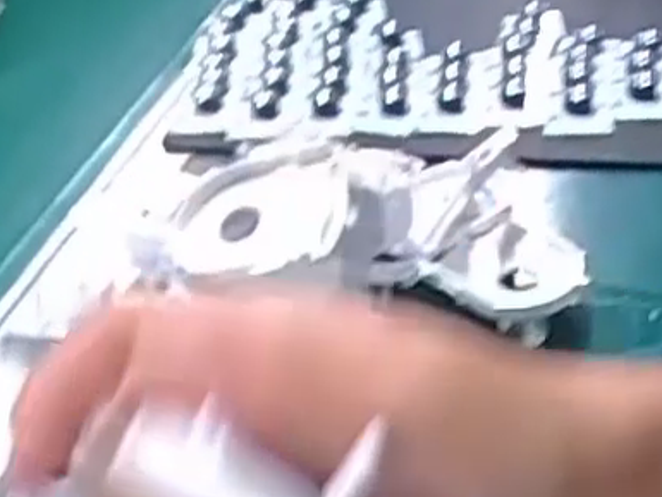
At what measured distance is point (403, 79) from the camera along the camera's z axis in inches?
30.63

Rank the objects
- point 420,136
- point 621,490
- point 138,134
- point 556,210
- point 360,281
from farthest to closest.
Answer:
point 138,134 → point 420,136 → point 556,210 → point 360,281 → point 621,490

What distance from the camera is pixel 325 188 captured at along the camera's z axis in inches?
20.66

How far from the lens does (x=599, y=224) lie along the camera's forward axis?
608 millimetres

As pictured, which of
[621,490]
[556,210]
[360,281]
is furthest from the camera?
[556,210]

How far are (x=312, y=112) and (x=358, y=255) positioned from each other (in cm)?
22.9

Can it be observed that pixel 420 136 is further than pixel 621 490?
Yes

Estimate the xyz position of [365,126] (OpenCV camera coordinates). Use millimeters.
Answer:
(24, -83, 750)

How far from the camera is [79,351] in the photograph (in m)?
0.222

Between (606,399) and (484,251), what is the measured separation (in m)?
0.421

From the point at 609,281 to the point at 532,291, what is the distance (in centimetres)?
4.1

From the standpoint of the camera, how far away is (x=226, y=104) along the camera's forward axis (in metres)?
0.795

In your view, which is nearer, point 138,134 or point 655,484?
point 655,484

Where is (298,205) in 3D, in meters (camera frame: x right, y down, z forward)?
(-0.015, -0.020, 0.522)

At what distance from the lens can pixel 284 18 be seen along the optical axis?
2.836ft

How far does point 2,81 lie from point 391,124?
449mm

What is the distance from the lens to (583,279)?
0.573m

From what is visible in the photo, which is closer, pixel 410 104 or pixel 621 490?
pixel 621 490

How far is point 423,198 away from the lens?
0.649 m

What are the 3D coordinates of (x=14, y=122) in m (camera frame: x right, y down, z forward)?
(-0.308, -0.123, 1.096)

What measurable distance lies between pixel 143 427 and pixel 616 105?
1.932 feet

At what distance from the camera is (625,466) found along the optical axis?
0.257m

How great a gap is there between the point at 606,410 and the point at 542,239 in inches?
13.06
